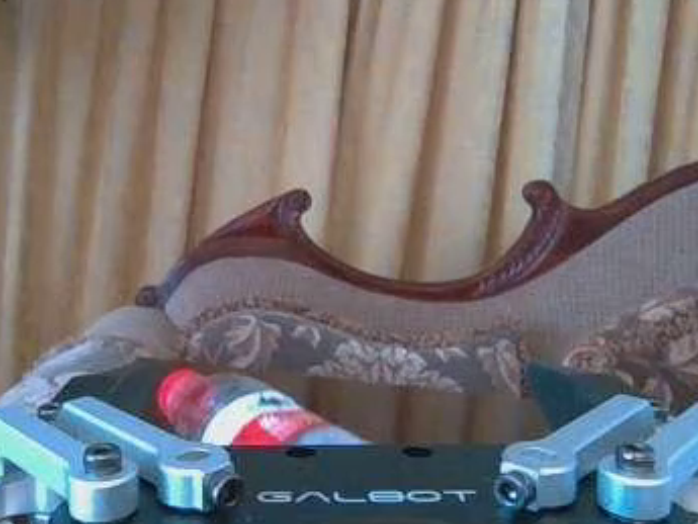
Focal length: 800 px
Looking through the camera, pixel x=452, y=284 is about 187.9 centimetres away.
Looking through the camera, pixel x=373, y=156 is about 235.7 centimetres away.
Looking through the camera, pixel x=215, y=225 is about 234.7 centimetres away.
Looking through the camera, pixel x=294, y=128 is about 232.2 centimetres away.
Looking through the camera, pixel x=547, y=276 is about 186.4 centimetres away.
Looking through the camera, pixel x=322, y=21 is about 226.1 centimetres away.
